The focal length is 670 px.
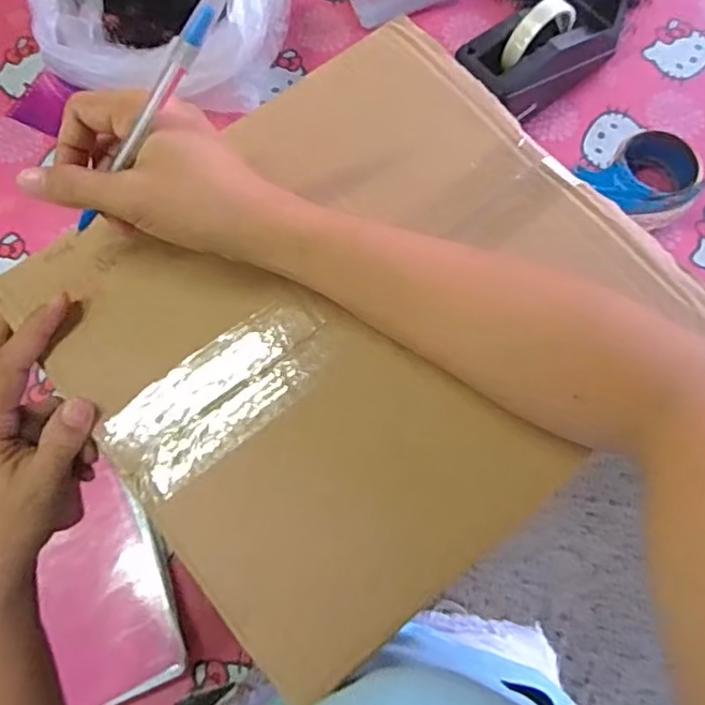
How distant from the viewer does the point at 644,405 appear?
0.896ft

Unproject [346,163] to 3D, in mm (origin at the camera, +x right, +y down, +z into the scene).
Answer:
(-3, -109, 379)

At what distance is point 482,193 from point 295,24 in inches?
22.65

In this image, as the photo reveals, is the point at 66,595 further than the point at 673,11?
No

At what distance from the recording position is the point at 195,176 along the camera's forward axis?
0.30 meters

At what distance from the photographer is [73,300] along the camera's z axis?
1.192 ft

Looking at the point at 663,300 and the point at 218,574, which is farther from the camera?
the point at 663,300

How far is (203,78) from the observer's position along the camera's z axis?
0.71 meters

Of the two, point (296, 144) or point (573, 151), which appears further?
point (573, 151)

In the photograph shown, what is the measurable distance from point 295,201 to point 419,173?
9.6cm

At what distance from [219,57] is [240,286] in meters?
0.43

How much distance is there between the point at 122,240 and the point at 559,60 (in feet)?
1.76

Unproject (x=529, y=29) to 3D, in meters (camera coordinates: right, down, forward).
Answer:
(0.181, -0.330, 0.656)

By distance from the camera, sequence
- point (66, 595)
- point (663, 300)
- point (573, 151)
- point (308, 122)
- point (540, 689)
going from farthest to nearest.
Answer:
point (573, 151), point (66, 595), point (540, 689), point (308, 122), point (663, 300)

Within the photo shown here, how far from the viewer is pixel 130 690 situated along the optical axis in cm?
58.1

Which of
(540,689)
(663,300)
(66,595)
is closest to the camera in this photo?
(663,300)

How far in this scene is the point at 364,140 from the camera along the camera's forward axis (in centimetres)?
38.4

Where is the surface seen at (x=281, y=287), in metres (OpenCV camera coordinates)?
(-0.039, -0.036, 0.366)

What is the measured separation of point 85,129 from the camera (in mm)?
332

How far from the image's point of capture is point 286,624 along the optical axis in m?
0.32

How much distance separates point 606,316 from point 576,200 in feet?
0.35

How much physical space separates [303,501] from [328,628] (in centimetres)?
5.8

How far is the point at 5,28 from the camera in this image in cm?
84.8
